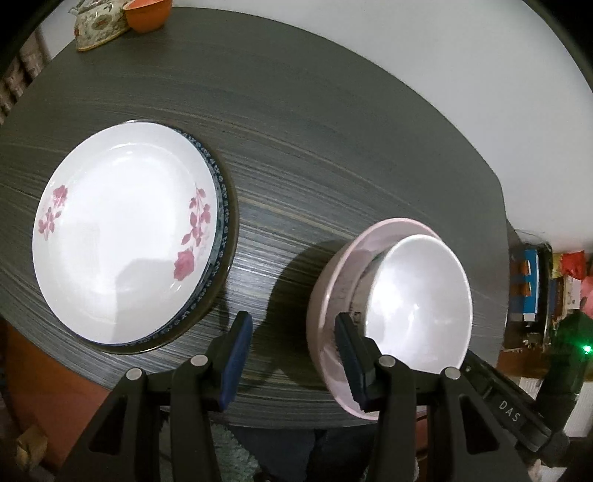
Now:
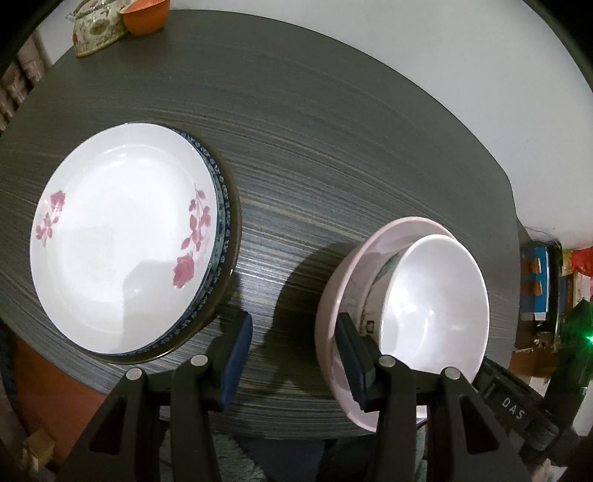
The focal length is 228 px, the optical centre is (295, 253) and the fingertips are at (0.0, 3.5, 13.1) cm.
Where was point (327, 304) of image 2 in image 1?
[318, 298]
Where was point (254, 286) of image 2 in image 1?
[249, 280]
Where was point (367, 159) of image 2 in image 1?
[360, 161]
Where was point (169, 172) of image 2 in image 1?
[170, 171]
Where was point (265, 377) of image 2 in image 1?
[258, 367]
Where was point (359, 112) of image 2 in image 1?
[354, 115]
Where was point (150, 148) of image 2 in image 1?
[152, 146]
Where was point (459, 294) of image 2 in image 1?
[443, 291]
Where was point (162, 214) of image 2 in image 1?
[162, 212]
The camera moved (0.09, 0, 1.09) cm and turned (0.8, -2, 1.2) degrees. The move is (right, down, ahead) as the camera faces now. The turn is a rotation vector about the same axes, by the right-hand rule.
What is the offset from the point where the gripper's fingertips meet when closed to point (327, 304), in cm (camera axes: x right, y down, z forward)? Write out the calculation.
Same point in image 1: (318, 298)
Lens distortion: small
Corrected for the turn = (318, 298) rotated by (-0.8, 2, -1.2) degrees = (327, 301)
Parallax in y = 301 − 304 = -3 px, too small to triangulate
Estimated depth ≈ 11.8 cm
Right of the camera = (x − centre x) × depth / focal length = (327 − 295) × 11.8 / 228 = 1.7 cm
Down from the camera = (y − centre y) × depth / focal length = (304 − 253) × 11.8 / 228 = 2.6 cm
Offset = (right, down, depth) − fingertips = (1.7, 2.6, 11.8) − (0.0, 3.5, 13.1) = (1.7, -0.9, -1.3) cm
Is that point where the fingertips would close? maybe
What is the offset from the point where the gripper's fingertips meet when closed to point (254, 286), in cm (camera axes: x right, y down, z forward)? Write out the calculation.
Same point in image 1: (249, 280)
Lens distortion: small
Corrected for the turn = (249, 280) rotated by (-0.8, 2, -1.2) degrees = (258, 284)
Parallax in x = 258 − 254 = 4 px, too small to triangulate
Estimated depth ≈ 17.1 cm
Right of the camera = (x − centre x) × depth / focal length = (254 − 295) × 17.1 / 228 = -3.1 cm
Down from the camera = (y − centre y) × depth / focal length = (286 − 253) × 17.1 / 228 = 2.5 cm
Offset = (right, down, depth) − fingertips = (-3.1, 2.5, 17.1) − (0.0, 3.5, 13.1) = (-3.1, -1.0, 4.0) cm
Is that point where the fingertips would close? no
